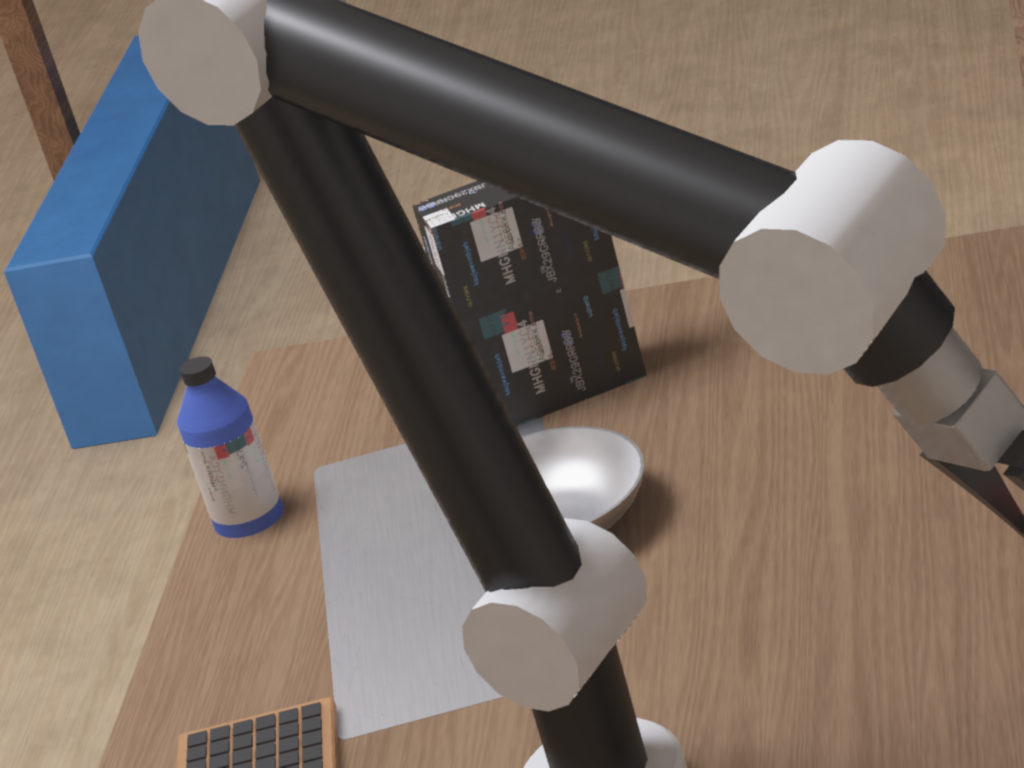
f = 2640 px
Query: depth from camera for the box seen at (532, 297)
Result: 2.40 meters
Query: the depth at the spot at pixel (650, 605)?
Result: 2.15 meters
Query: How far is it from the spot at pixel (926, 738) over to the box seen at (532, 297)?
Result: 0.65 meters
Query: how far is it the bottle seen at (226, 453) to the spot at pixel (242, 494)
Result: 0.05 meters
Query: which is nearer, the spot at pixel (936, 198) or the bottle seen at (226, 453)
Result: the spot at pixel (936, 198)
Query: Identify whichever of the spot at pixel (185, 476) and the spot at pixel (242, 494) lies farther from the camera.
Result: the spot at pixel (185, 476)
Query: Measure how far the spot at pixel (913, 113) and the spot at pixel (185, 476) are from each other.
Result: 1.33 meters
